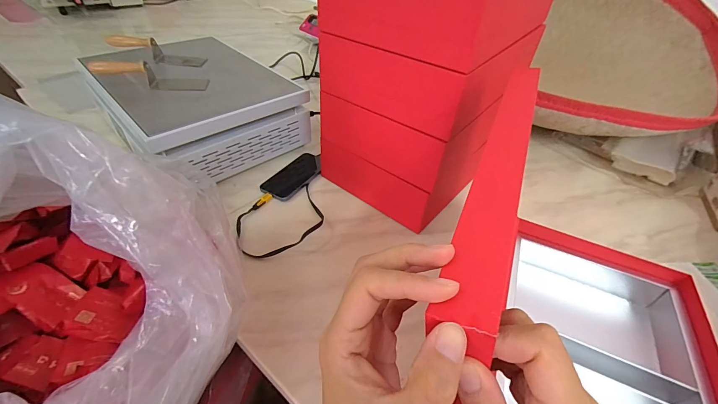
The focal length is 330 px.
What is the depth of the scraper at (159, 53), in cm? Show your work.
Edge pixels: (113, 35), (200, 67)
Physical size ≈ 20.5 cm
Size in pixels = √((200 - 113)² + (67 - 35)²) = 93 px
Distance = focal length · physical size / size in pixels = 330 · 20.5 / 93 = 72.7 cm
